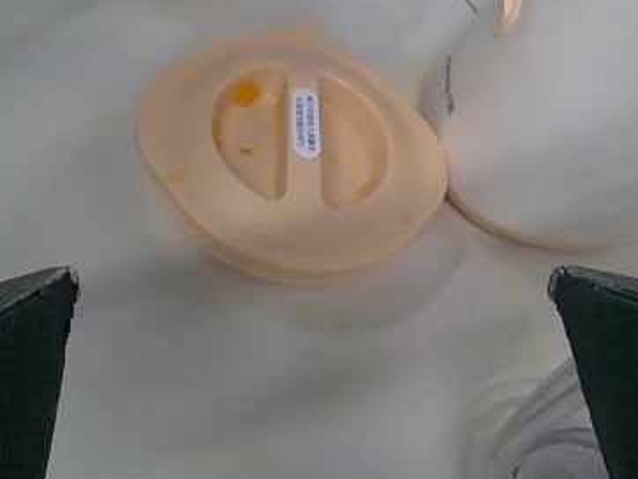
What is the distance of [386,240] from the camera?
0.289 meters

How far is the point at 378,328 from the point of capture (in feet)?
0.950

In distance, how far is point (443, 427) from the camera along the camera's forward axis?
0.276 meters

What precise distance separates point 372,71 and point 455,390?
15.4 centimetres

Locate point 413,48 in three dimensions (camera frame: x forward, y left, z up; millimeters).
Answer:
(390, -52, 106)

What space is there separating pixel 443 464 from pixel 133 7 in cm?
25.8

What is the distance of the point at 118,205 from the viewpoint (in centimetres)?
28.3

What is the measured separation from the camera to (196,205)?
0.891ft

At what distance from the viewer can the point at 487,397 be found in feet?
0.946

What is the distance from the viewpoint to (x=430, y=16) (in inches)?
16.06

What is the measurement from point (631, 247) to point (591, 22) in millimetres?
139

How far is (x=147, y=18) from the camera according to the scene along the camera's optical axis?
34.2 centimetres

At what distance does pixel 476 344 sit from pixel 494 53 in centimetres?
12.2

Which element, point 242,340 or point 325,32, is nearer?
point 242,340

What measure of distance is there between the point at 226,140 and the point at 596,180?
15.4cm

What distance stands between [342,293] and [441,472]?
0.263ft

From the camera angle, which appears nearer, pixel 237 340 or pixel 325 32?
pixel 237 340

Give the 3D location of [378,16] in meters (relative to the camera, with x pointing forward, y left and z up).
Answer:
(0.394, -0.033, 0.125)

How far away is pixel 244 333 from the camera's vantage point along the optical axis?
270 mm

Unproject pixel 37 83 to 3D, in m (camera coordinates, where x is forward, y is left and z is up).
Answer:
(0.302, 0.126, 0.070)
